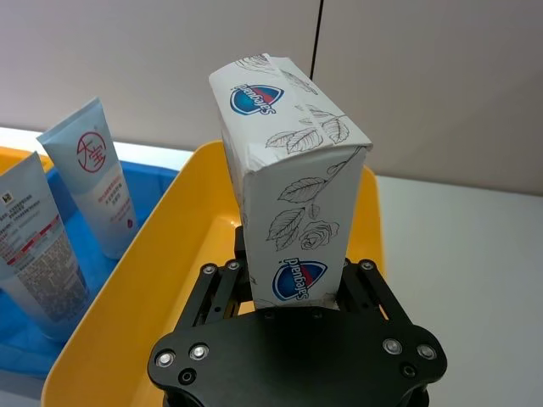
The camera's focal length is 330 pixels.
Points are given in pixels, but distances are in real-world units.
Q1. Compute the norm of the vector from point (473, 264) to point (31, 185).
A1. 47.7 centimeters

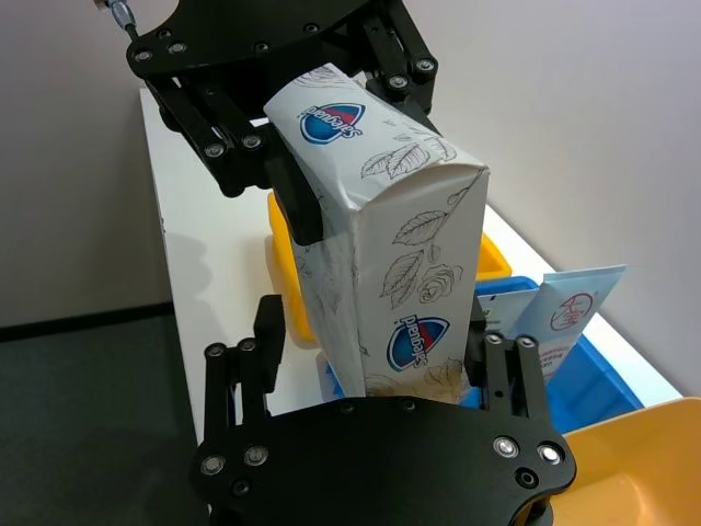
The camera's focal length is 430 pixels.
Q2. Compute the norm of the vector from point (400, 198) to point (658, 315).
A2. 53.0 centimeters

